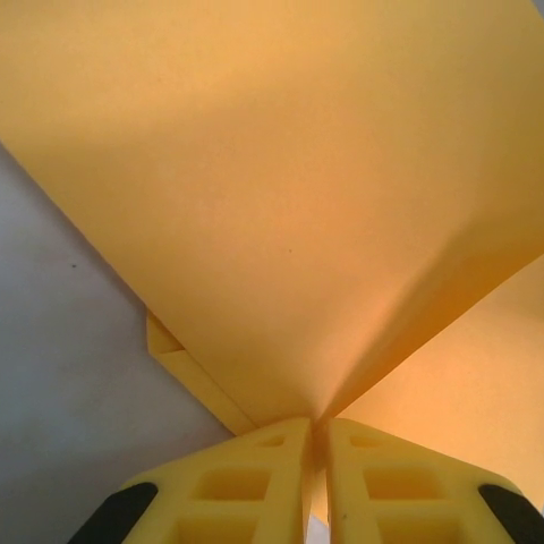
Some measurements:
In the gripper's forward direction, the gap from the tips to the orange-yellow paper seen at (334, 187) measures 2.2 cm.
